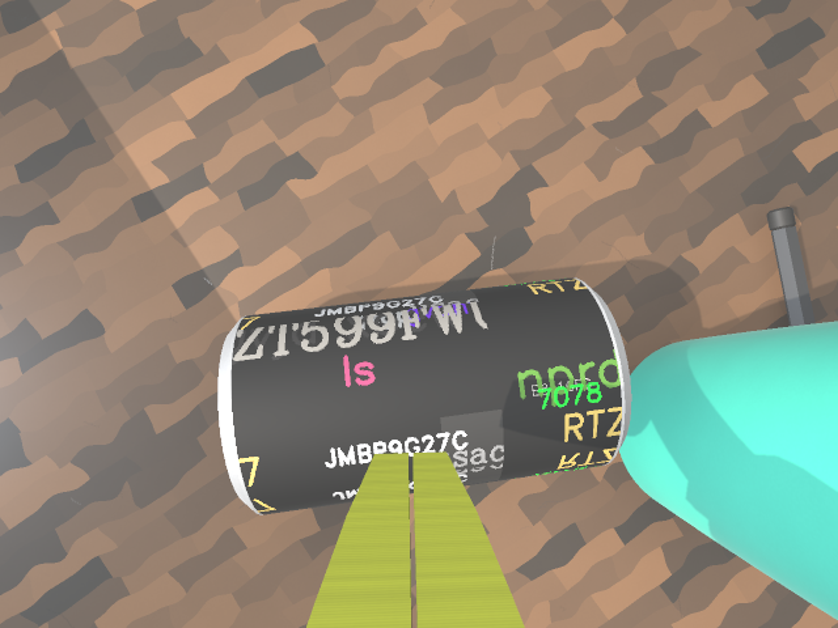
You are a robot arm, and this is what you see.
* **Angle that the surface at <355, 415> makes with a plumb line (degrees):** 88 degrees
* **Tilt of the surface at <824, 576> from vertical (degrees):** 1 degree
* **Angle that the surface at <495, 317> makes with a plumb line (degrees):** 49 degrees
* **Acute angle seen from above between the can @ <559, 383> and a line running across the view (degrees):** 7 degrees
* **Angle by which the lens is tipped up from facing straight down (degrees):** 5 degrees
